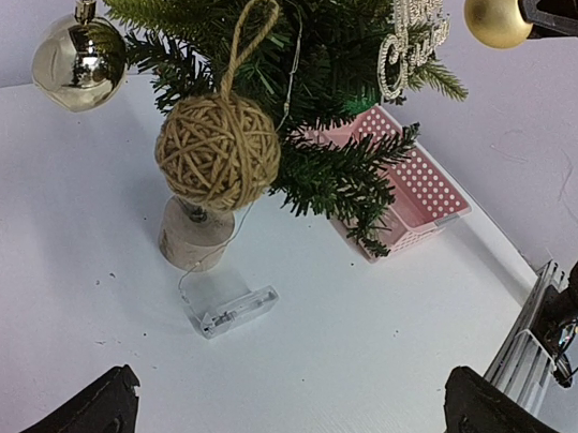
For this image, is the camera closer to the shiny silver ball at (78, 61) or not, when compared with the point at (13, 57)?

yep

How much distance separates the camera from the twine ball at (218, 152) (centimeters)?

~14 centimeters

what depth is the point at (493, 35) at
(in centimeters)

~22 centimeters

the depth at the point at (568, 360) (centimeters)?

~51 centimeters

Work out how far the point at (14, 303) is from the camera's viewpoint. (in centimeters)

~27 centimeters

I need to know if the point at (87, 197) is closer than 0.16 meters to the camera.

nope

